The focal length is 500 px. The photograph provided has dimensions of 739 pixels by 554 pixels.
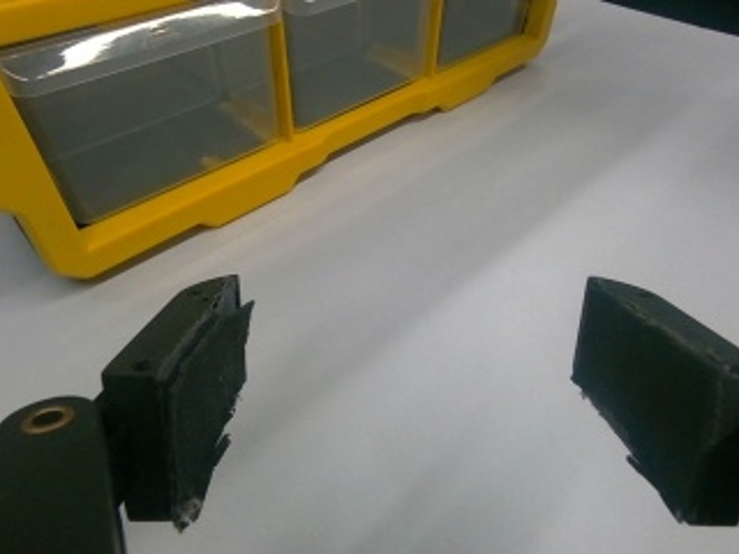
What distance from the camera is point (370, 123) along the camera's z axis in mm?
318

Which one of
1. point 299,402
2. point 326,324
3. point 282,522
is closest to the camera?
point 282,522

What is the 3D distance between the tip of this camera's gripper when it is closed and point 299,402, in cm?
10.5

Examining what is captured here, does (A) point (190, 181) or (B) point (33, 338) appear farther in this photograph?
(A) point (190, 181)

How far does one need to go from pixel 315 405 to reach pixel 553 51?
1.288 ft

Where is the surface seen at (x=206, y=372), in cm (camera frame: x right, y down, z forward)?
(-2.6, 1.5, 8.0)

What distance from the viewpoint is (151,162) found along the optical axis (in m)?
0.236

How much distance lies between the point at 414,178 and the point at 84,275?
0.187 m

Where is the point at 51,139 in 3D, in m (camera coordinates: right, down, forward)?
(-0.125, -0.054, 0.196)

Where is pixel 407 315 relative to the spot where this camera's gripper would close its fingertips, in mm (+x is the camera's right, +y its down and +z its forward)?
(9, 10, 120)

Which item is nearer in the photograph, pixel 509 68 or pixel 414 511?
pixel 414 511

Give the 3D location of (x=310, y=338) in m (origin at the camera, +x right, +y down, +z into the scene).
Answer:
(-0.026, 0.027, 0.223)

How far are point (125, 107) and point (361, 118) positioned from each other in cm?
14.2

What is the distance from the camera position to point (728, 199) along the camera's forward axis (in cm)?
30.1

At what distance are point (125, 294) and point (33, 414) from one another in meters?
0.188

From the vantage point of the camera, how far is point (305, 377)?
21.0cm

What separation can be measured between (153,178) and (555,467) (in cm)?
21.7

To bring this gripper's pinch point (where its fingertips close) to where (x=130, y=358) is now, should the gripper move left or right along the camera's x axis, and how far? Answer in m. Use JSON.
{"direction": "left", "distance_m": 0.043}

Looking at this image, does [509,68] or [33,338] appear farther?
[509,68]

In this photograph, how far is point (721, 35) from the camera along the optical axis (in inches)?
18.69

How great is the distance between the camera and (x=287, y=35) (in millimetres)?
247

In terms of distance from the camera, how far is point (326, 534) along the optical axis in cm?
16.8

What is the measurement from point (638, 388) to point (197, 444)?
7.2 centimetres

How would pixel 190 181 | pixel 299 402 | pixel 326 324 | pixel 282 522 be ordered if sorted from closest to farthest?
pixel 282 522
pixel 299 402
pixel 326 324
pixel 190 181

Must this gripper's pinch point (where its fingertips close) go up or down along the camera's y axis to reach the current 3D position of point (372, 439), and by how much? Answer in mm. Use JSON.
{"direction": "down", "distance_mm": 55}

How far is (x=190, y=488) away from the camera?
73 mm

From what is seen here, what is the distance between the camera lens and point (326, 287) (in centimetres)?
24.4
